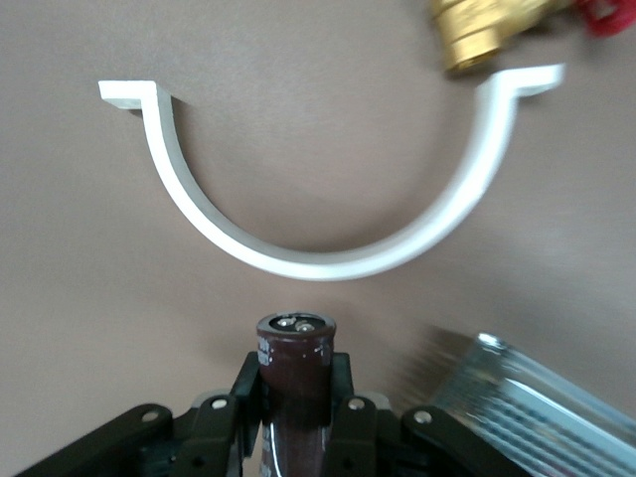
The z-distance from the camera to the dark brown electrolytic capacitor at [295, 369] is 134 millimeters.
From pixel [546, 175] to pixel [465, 255] it is 56 millimeters.
Measured from the camera, the closer of pixel [160, 390] and pixel [169, 55] is pixel [169, 55].
